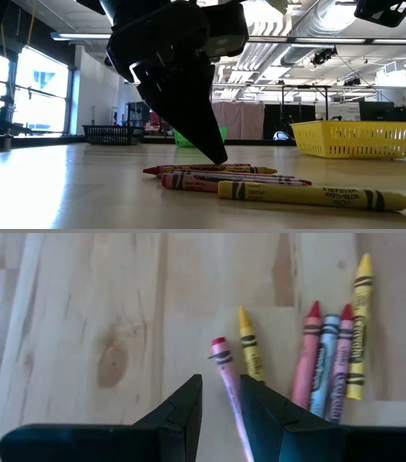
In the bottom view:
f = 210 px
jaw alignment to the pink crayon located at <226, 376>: 0.003 metres to the right, 0.000 metres up
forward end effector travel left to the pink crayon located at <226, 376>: 0.009 metres
